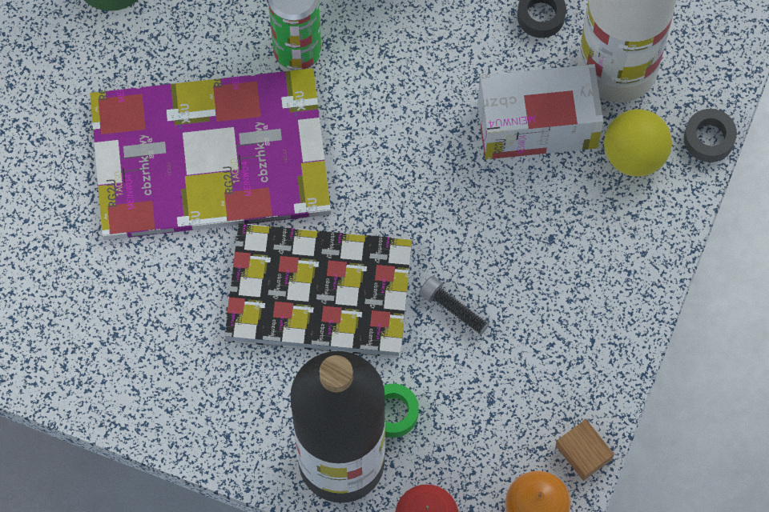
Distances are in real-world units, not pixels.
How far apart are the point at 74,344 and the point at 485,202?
456 mm

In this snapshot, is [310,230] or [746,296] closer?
[310,230]

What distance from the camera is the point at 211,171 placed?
8.369 feet

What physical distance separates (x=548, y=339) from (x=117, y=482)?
0.835 m

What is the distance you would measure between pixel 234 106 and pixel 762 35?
57.7 centimetres

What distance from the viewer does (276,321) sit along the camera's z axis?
8.165ft

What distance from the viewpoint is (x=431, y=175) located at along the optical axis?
8.412 ft

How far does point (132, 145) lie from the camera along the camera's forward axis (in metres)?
2.561

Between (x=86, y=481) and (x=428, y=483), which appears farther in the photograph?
(x=86, y=481)

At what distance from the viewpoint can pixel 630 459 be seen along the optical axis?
3136mm

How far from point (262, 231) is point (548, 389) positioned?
34.0cm

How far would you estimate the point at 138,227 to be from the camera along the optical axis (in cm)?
253.0

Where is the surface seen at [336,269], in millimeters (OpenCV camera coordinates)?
(-50, 14, 2508)

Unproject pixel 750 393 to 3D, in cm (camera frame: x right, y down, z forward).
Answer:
(48.1, 18.0, 316.6)

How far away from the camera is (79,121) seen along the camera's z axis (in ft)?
8.480

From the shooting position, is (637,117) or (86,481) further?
(86,481)

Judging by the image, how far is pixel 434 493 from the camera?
94.13 inches
